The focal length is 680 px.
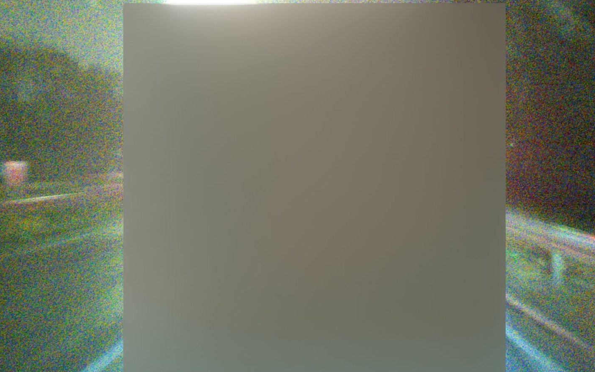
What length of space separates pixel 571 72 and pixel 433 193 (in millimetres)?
7709

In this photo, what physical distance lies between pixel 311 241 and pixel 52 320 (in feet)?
13.0

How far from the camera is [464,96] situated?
2114 cm

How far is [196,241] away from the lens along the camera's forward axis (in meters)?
13.6

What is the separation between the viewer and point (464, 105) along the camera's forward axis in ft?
69.4

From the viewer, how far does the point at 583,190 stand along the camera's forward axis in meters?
15.2

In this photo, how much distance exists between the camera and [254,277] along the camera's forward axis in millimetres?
9287

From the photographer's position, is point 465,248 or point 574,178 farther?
point 574,178

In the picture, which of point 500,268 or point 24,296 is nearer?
point 24,296

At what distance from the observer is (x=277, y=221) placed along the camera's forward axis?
9.85 m

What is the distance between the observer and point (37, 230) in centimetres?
1491

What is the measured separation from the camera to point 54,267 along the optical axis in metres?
10.1

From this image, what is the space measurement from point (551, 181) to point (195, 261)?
11278 mm

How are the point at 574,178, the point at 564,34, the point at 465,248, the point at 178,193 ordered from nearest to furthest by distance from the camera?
the point at 465,248 < the point at 574,178 < the point at 564,34 < the point at 178,193

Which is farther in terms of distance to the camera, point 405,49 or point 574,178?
point 405,49

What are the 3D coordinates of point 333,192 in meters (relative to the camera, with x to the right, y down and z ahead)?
(0.51, 0.09, 9.83)

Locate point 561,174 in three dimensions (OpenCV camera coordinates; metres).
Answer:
(7.18, -0.31, 18.29)

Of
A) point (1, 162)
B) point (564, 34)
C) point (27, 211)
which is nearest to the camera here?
point (27, 211)

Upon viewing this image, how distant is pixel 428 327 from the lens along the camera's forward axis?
640 centimetres

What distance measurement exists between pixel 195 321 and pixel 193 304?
0.63m

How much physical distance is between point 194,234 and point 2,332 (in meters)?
8.87

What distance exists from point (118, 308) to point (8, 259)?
4.60m

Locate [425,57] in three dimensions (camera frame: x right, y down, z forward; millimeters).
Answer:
(4009, -3862, 21113)
